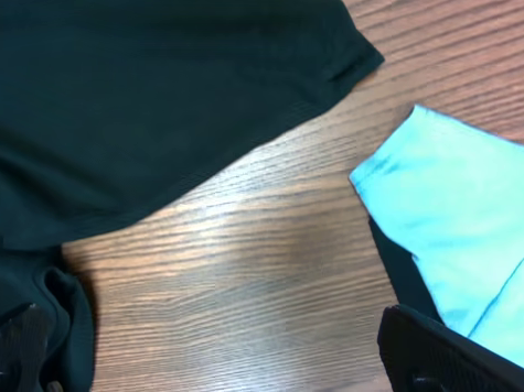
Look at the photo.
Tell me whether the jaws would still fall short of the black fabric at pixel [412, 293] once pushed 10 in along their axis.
no

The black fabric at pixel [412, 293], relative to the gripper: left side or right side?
I'm going with right.

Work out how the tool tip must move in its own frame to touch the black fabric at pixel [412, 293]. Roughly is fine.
The gripper should go 6 in to the right, 4 in down and 5 in forward.

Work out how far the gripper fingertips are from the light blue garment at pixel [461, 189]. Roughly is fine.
Distance is 9 in.

